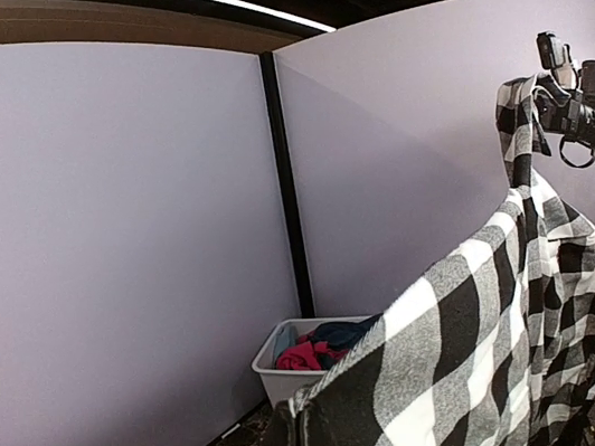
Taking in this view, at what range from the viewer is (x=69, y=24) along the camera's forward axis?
1.889m

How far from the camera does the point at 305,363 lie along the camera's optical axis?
829mm

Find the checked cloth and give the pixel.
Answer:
(478, 344)

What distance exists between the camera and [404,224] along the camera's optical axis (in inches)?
36.86

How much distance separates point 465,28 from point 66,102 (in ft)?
2.763

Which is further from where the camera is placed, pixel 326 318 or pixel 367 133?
pixel 326 318

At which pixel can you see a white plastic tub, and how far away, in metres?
(274, 376), 0.834 metres

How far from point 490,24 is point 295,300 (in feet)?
2.989

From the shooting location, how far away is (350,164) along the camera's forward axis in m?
0.980

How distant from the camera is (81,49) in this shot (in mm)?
600

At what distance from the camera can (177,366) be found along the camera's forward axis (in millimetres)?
779

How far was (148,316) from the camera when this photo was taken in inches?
28.72

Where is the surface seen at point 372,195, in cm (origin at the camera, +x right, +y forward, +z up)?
(19.2, 96.5, 7.1)

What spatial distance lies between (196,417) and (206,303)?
0.919 ft

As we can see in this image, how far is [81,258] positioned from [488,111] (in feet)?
2.907

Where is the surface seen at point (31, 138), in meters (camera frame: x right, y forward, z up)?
(-0.454, 0.535, 0.142)

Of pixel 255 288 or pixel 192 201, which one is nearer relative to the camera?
pixel 192 201

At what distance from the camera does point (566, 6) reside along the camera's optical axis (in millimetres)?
596

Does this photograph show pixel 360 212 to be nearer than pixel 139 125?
No
